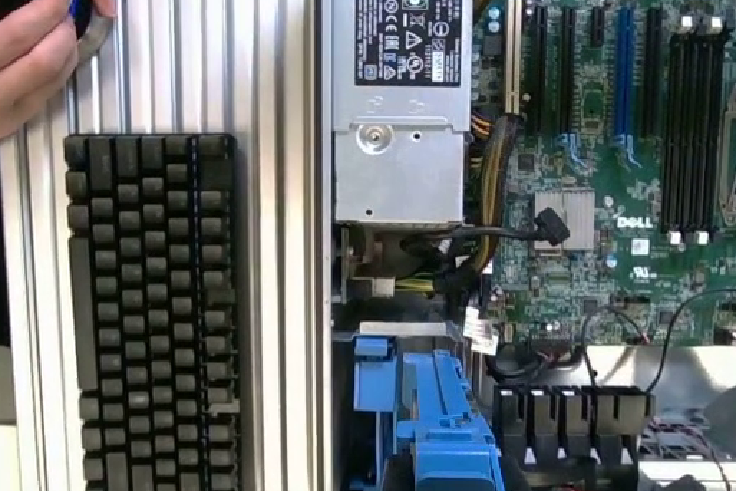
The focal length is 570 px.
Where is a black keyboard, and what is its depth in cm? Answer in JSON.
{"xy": [152, 197], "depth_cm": 40.8}
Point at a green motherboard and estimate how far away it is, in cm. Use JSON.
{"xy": [693, 150], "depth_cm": 41.5}
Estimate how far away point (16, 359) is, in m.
0.457
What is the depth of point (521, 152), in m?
0.419
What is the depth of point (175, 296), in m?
0.419
